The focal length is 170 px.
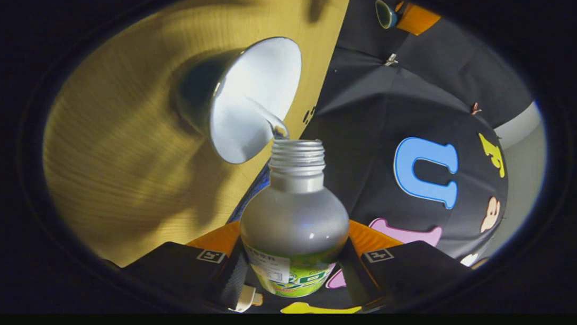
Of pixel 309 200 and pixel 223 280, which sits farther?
pixel 309 200

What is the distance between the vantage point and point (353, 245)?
0.294 feet

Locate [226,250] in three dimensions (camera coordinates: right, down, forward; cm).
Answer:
(-3.7, 5.9, 8.6)

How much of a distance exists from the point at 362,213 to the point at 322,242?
0.50m

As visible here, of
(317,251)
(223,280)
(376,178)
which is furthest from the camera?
(376,178)

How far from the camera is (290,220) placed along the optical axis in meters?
0.08

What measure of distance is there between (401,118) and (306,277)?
2.146ft

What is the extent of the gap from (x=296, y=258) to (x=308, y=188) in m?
0.04

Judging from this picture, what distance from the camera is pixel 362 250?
0.272ft

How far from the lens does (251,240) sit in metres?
0.09

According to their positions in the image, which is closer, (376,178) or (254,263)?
(254,263)

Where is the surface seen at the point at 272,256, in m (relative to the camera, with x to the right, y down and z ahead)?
(-0.009, 0.059, 0.083)

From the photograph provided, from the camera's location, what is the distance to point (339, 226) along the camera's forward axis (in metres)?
0.09

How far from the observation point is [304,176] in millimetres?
90

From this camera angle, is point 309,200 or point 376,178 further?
point 376,178

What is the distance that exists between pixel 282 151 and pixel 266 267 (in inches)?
3.21

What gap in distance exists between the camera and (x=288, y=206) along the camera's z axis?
0.288 ft

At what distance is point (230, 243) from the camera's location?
0.312 ft

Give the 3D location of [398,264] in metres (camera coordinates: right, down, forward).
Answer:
(0.055, 0.057, 0.059)

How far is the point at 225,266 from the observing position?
0.07m

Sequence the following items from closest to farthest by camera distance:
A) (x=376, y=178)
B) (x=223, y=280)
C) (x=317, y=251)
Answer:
(x=223, y=280)
(x=317, y=251)
(x=376, y=178)

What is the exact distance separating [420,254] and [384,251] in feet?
0.07

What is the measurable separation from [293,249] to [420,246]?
0.250ft
